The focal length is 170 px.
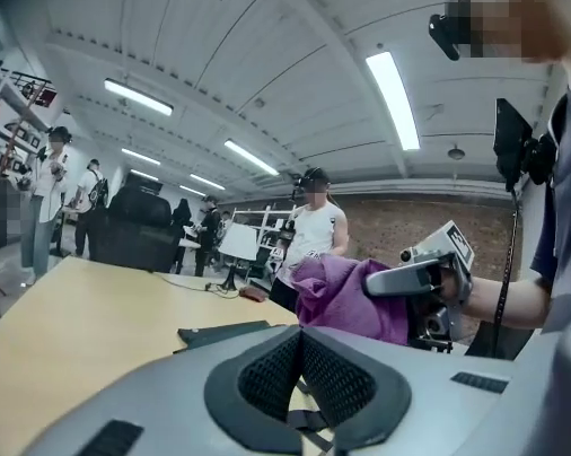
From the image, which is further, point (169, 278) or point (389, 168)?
point (389, 168)

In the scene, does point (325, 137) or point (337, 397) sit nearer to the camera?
point (337, 397)

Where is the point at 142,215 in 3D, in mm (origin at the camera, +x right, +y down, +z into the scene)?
(-782, -85, 801)

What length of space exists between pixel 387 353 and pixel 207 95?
310.7cm

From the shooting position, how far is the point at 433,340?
13.8cm

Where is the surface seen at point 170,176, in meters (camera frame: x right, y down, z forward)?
(-3.751, -1.726, 5.046)

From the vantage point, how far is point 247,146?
3.06 meters

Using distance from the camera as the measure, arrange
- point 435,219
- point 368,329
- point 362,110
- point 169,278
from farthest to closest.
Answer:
point 435,219 → point 362,110 → point 169,278 → point 368,329

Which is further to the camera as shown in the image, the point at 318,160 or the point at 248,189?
the point at 248,189

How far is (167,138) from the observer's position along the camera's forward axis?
128.62 inches

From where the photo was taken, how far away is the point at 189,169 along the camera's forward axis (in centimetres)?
492.6

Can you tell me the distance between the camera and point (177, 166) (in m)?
4.74

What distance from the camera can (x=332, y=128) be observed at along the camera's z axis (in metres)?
2.25

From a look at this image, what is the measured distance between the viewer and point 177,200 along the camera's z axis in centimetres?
522.9

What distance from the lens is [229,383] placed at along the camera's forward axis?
0.05 meters

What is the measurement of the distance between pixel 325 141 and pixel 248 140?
1.29 meters

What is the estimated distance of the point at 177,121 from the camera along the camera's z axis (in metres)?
2.79

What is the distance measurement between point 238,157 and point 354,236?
3.08 m

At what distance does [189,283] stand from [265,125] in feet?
8.71

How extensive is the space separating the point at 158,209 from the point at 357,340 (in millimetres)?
1114

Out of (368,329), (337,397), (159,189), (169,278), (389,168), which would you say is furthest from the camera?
(159,189)

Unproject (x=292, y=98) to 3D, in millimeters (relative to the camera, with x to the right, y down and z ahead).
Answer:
(67, -1665, 1939)

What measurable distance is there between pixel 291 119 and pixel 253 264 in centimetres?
266.3
